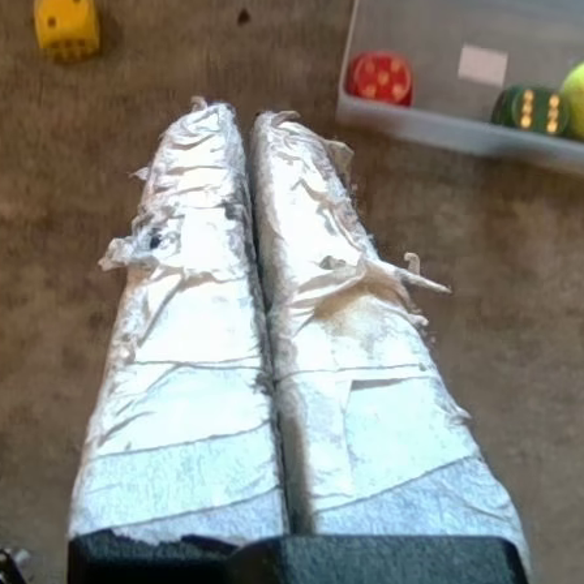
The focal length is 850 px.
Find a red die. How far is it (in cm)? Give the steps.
Pixel: (379, 71)
Opposite edges: (348, 69), (412, 82)
Span in the image = √((412 - 348)² + (82 - 69)²) = 65 px
Actual span ≈ 5.3 cm
Distance = focal length · actual span / span in the image = 850 · 5.3 / 65 = 69.3 cm
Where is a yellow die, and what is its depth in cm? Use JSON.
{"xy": [67, 12], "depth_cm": 70.5}
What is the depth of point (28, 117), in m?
0.73
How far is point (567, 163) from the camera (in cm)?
68.6
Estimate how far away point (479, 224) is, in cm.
69.9
